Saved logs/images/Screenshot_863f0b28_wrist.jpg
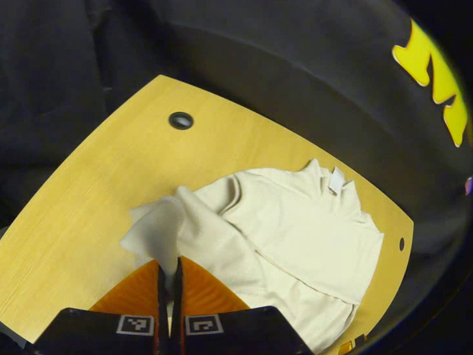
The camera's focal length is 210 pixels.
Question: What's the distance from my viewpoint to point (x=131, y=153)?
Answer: About 33.6 cm.

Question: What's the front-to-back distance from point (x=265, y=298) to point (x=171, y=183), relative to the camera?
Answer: About 6.5 cm.

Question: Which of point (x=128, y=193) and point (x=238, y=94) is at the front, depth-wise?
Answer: Point (x=128, y=193).

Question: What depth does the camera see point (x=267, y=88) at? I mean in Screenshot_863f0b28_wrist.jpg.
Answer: About 39.6 cm.

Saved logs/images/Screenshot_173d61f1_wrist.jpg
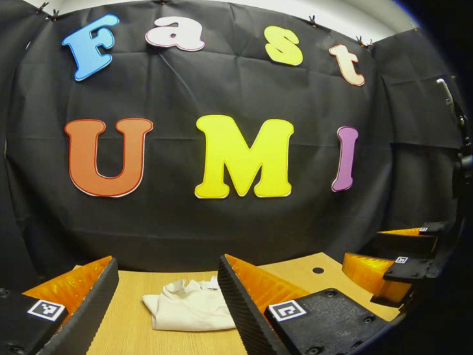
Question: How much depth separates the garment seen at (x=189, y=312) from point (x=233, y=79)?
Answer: About 21.6 cm.

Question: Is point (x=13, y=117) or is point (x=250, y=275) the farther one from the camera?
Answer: Point (x=13, y=117).

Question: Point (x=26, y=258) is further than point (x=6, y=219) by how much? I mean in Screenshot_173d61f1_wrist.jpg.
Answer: About 5.4 cm.

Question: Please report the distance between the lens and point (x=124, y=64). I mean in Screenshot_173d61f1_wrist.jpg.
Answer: About 48.3 cm.

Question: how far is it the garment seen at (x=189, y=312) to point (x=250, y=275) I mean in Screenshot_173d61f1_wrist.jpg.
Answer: About 39.0 cm.

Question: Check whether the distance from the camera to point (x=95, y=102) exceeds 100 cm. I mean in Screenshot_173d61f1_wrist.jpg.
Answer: Nope.

